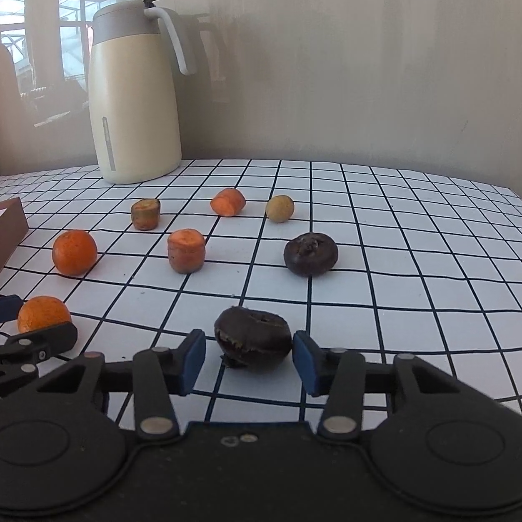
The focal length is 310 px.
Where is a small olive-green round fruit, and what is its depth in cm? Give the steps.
Location: (281, 206)
Endpoints: (265, 208), (294, 208)
Apparent size = 294 - 265 = 29 px
True size ≈ 2.7 cm
Distance from the camera = focal length * true size / apparent size = 310 * 2.7 / 29 = 28.9 cm
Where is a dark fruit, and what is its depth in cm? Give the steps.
Location: (253, 338)
Endpoints: (253, 310), (253, 367)
Apparent size = 367 - 310 = 57 px
True size ≈ 2.7 cm
Distance from the camera = focal length * true size / apparent size = 310 * 2.7 / 57 = 14.7 cm
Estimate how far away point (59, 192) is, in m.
0.424
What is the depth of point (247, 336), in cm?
13.8
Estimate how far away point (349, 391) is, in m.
0.070
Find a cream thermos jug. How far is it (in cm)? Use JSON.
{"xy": [131, 83], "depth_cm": 33.8}
